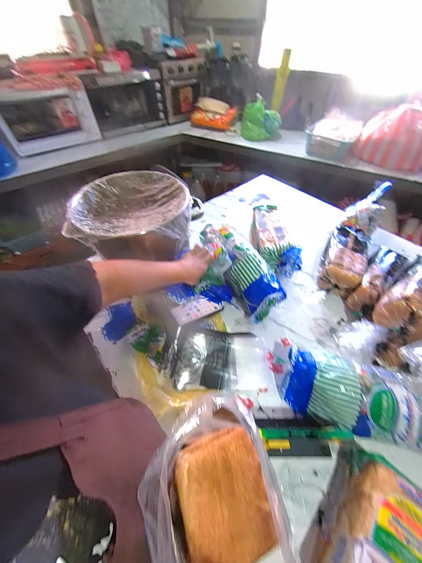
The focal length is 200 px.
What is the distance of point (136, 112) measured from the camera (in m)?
1.748

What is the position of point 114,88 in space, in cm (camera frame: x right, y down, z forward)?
(-71.2, -142.3, 150.6)

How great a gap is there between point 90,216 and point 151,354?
1.358 ft

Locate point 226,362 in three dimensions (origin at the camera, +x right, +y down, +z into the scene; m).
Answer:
(0.043, 0.222, 0.561)

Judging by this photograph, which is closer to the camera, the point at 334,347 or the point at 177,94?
the point at 334,347

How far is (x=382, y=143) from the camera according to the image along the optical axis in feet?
4.470

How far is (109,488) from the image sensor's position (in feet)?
0.586

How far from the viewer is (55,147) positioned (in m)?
1.572

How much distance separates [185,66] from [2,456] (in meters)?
2.681

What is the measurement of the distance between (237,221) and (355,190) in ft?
3.596

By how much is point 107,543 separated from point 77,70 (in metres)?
2.233

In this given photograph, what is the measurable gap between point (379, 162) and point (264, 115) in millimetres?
937

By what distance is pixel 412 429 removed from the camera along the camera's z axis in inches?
15.42

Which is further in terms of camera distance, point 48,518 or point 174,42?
point 174,42

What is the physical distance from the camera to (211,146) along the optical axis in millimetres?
1801

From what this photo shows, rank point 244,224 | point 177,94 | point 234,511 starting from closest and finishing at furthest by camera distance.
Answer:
point 234,511
point 244,224
point 177,94

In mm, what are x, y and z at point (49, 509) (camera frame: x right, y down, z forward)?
(-119, 169, 151)

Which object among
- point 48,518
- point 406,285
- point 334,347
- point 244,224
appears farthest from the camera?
point 244,224

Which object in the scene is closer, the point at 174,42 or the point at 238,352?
the point at 238,352

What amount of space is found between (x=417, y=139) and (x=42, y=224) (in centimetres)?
280.2

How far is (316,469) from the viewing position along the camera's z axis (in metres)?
0.434

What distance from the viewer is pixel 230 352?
573 millimetres

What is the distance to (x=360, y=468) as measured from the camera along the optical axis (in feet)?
1.276
